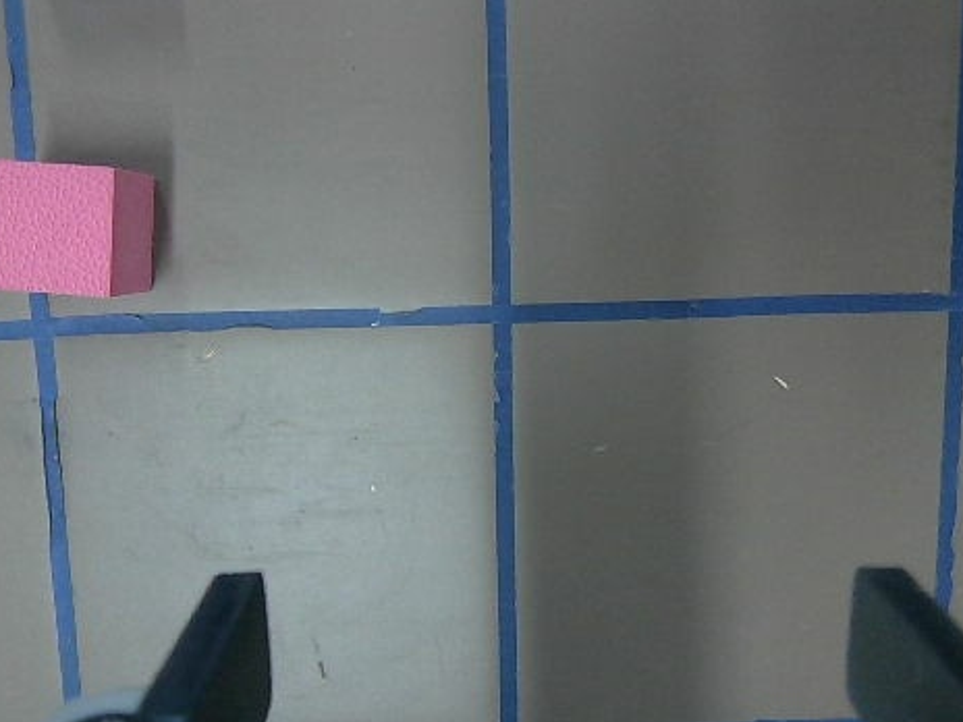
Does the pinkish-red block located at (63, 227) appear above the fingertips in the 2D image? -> Yes.
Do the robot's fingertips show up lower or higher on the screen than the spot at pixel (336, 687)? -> The robot's fingertips are higher in the 2D image.
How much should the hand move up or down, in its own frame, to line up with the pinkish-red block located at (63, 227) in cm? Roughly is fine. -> Go 4 cm up.
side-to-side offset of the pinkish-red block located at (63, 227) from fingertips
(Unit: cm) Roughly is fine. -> 21 cm to the left, roughly.
